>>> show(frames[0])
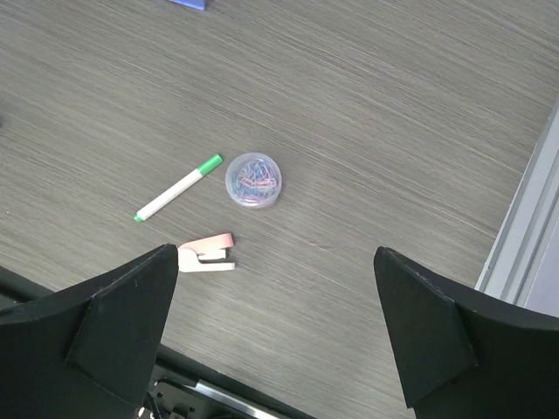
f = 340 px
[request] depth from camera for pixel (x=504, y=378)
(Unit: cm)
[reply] Around 6.3 centimeters.
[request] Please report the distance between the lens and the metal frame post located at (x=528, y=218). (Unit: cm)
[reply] Around 43.4 centimeters.
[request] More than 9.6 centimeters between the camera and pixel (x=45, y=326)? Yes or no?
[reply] No.
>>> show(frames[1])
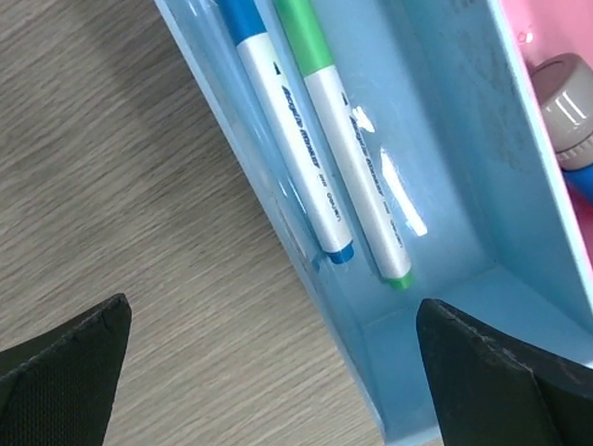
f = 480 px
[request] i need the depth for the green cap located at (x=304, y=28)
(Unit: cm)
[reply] Around 17.5 centimeters.
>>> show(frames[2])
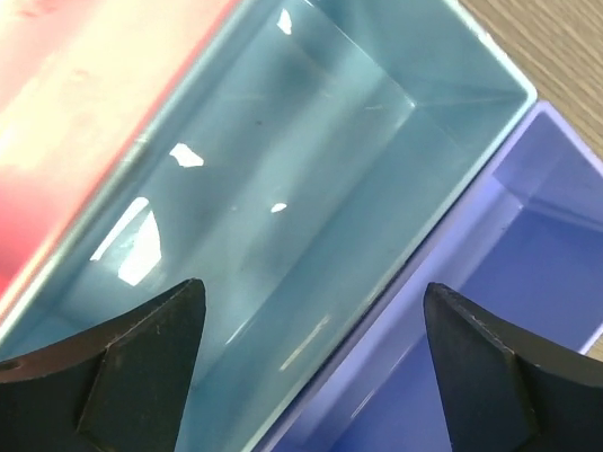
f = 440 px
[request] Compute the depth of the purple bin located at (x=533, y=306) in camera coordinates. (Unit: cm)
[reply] Around 16.6 centimeters.
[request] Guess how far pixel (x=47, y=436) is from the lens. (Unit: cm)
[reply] Around 6.6 centimeters.
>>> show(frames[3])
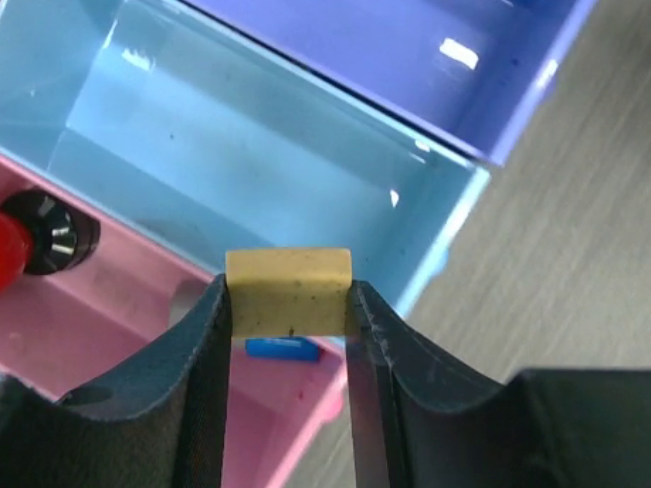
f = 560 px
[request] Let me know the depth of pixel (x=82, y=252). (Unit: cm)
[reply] Around 24.9 centimeters.
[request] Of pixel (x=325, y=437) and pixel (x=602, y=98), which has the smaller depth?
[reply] Pixel (x=602, y=98).
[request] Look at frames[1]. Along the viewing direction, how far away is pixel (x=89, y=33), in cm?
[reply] Around 18.2 centimeters.
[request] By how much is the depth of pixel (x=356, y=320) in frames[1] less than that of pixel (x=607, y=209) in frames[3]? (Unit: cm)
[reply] 3.8 centimeters.
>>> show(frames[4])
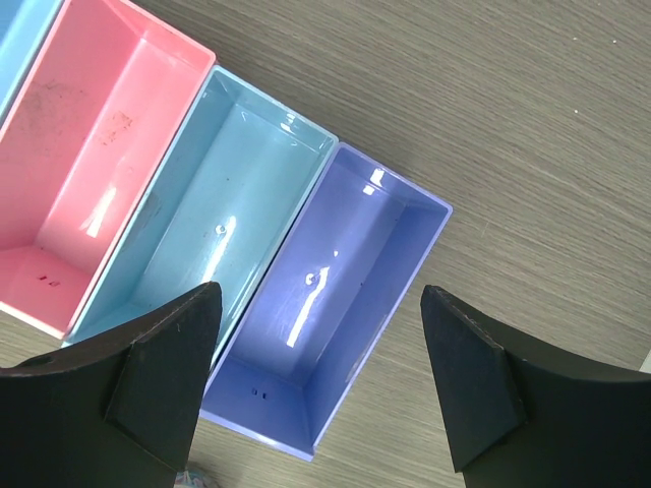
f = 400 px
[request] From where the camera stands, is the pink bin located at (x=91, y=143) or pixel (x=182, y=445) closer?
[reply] Pixel (x=182, y=445).
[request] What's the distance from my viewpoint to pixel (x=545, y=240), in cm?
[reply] Around 30.3 centimeters.
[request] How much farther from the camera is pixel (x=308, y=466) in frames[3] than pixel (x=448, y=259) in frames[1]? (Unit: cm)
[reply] 7.0 centimeters.
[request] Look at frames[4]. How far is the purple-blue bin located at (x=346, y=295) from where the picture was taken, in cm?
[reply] Around 29.2 centimeters.
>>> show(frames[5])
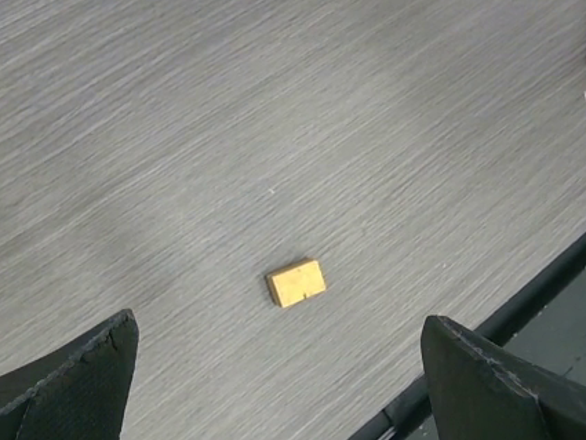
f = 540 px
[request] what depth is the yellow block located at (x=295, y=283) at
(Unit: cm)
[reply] Around 34.2 centimeters.
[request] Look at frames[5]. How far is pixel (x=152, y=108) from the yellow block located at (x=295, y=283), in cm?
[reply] Around 13.6 centimeters.
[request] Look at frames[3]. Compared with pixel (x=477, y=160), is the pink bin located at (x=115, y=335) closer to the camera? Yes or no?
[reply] No.
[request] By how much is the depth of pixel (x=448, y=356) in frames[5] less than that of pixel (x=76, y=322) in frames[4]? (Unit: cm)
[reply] 8.6 centimeters.
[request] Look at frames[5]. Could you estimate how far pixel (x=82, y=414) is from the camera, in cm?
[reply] Around 10.4 centimeters.
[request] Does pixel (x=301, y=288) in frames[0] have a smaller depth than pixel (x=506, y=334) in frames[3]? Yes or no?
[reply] No.
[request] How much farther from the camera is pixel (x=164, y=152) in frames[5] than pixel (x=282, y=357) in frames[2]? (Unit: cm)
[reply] 18.3 centimeters.
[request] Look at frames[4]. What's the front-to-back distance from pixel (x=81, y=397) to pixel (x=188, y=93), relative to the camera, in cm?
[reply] Around 19.8 centimeters.
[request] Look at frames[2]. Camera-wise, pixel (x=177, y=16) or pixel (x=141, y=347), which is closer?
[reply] Pixel (x=141, y=347).
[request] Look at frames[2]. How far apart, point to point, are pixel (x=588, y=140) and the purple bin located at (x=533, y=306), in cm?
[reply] Around 9.3 centimeters.
